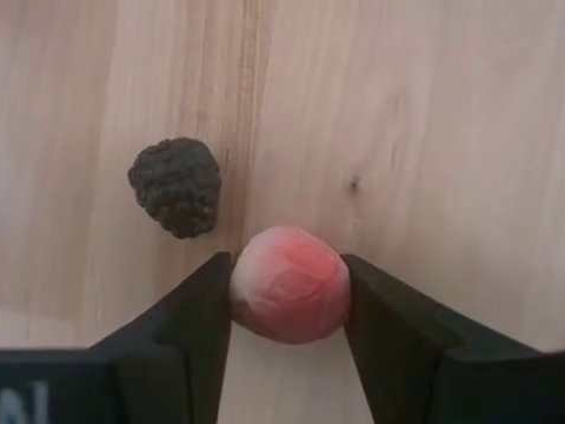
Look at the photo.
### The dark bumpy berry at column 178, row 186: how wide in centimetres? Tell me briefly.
Around 2.1 centimetres, I'd say.

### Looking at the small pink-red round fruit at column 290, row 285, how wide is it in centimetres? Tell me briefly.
Close to 2.8 centimetres.

